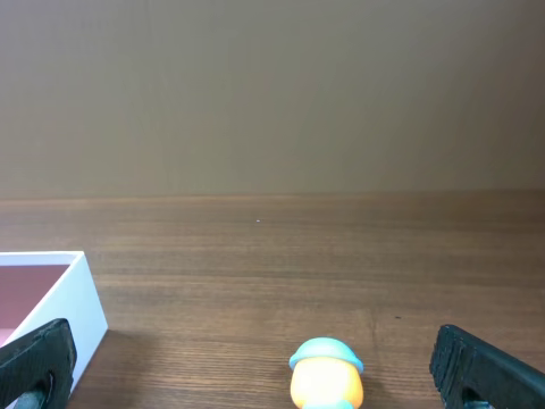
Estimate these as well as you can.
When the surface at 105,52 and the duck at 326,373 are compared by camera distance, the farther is the surface at 105,52.
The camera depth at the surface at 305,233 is 0.519 m.
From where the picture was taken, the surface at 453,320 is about 0.358 m away.
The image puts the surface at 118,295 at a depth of 0.408 m.
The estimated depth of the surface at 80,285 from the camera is 0.309 m.
